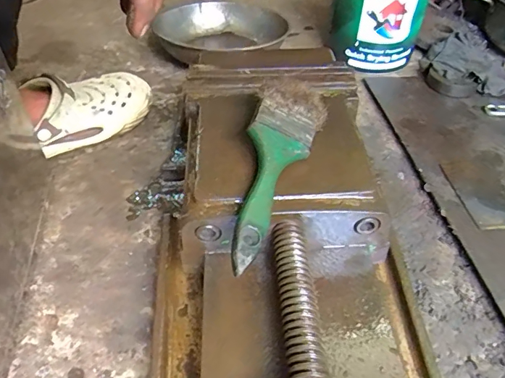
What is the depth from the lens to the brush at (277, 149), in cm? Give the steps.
Opposite edges: (306, 85), (235, 276)
Physical size across the line of sight ~ 18.0 cm
Size in the image = sqrt((306 - 235)**2 + (276 - 85)**2) = 204 px
Focal length ~ 440 px
Distance = focal length * physical size / size in the image = 440 * 18.0 / 204 = 38.8 cm
